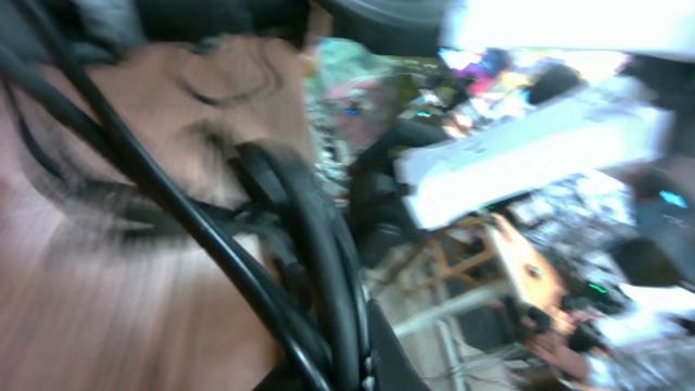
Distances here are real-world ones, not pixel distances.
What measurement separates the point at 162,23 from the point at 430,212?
0.239 meters

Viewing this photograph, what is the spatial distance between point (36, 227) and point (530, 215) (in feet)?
5.742

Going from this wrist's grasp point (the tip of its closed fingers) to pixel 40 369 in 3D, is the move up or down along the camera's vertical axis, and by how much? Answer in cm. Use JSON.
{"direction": "down", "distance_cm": 6.4}

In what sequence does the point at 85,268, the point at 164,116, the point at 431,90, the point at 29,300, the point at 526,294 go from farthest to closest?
the point at 431,90, the point at 526,294, the point at 164,116, the point at 85,268, the point at 29,300

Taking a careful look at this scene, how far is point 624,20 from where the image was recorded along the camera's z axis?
0.721ft

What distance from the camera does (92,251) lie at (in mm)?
249

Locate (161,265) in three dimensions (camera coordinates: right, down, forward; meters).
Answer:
(-0.151, 0.056, 0.283)

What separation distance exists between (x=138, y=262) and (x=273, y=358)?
144 millimetres

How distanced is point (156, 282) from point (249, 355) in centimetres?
9.9

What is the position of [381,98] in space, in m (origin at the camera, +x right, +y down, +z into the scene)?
(0.236, -0.693, 2.488)

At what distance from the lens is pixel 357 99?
8.174ft

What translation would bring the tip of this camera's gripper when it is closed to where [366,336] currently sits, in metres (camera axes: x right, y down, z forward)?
(0.005, -0.005, -0.024)

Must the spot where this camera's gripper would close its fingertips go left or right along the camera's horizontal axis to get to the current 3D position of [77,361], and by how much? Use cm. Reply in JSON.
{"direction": "left", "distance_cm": 16.3}

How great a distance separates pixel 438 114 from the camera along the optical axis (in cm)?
198.9

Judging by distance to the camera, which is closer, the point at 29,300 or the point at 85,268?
the point at 29,300

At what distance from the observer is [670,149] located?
274mm

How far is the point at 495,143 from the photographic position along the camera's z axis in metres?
0.301

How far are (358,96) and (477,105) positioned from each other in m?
0.856

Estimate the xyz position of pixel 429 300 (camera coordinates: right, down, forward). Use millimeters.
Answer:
(572, 732, 2478)

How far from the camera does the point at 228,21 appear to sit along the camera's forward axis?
0.193 metres

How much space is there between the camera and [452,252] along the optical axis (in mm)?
2529

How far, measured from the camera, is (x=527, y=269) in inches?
58.40

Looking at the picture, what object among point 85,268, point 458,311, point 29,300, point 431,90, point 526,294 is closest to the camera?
point 29,300

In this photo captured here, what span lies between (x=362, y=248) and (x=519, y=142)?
16.2cm

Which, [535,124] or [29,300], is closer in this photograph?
[29,300]

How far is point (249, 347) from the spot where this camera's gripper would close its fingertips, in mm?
248

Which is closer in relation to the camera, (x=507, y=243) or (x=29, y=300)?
(x=29, y=300)
